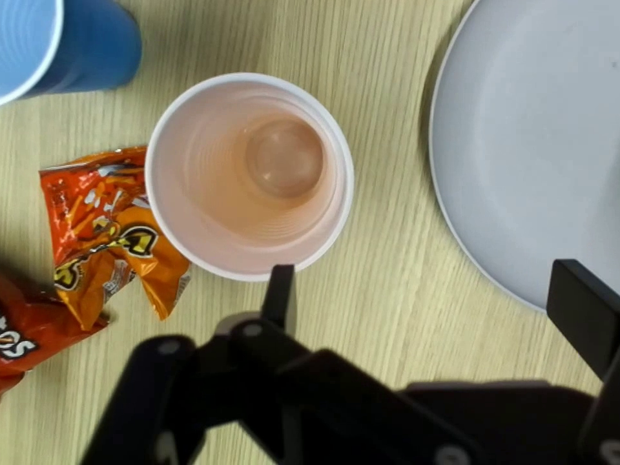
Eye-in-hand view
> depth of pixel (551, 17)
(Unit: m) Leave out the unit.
0.293
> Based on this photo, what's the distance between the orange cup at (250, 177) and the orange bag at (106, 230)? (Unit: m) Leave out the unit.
0.095
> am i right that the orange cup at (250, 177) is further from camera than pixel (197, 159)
Yes.
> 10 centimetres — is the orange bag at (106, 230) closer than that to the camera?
No.
